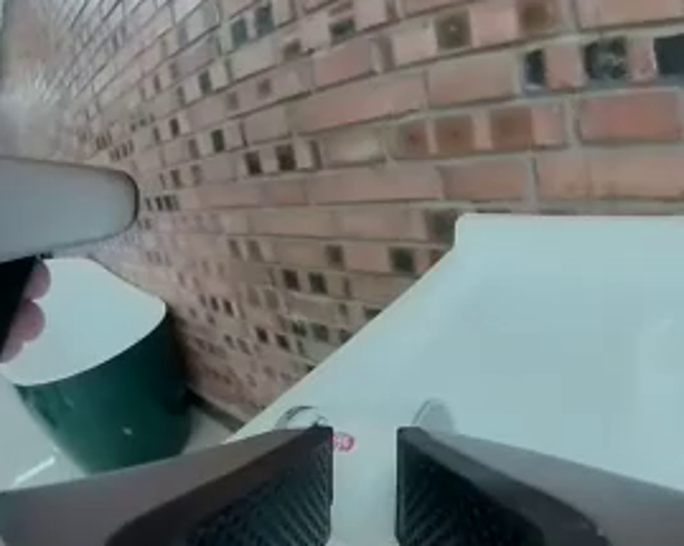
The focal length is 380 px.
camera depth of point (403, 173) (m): 0.519
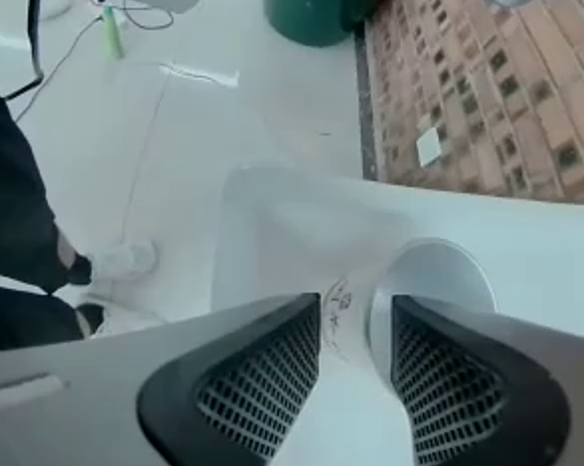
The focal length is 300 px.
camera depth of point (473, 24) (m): 0.536
